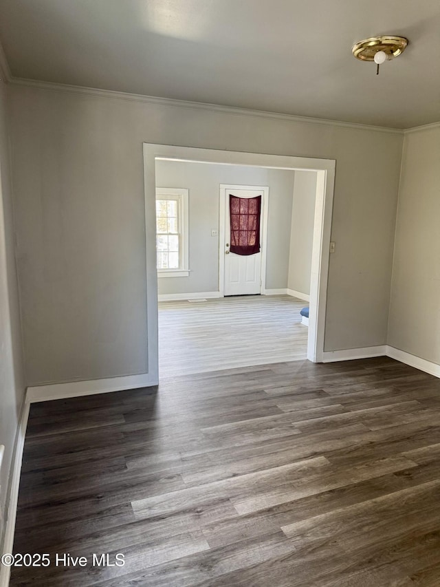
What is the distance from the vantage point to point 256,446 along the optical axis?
2.53m

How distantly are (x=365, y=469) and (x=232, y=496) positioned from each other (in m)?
0.85

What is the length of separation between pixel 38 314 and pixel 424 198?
380 cm

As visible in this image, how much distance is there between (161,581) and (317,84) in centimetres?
304

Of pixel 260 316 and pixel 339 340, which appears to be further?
pixel 260 316

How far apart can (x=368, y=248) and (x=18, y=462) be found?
3.68 meters

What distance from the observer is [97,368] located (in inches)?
128

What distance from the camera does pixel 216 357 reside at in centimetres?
419

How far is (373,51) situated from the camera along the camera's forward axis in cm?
212

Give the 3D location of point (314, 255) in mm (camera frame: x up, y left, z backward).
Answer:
(399, -997, -3984)

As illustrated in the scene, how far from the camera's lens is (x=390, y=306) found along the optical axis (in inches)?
170

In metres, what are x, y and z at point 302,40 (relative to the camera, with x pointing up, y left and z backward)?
(1.37, -0.45, -2.05)

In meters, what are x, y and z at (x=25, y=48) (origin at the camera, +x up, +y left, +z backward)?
(1.42, 1.12, -2.19)

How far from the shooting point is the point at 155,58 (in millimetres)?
2287

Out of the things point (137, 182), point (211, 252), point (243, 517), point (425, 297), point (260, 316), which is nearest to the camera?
point (243, 517)

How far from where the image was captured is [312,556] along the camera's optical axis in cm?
169

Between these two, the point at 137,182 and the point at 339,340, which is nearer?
the point at 137,182

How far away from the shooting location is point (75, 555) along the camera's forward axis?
168 cm

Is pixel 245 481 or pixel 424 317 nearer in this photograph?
pixel 245 481

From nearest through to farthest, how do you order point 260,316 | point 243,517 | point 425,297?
point 243,517 → point 425,297 → point 260,316

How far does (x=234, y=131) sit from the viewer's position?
11.0 feet

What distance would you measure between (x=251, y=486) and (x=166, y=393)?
1341 mm

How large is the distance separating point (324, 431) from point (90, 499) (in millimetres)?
1615
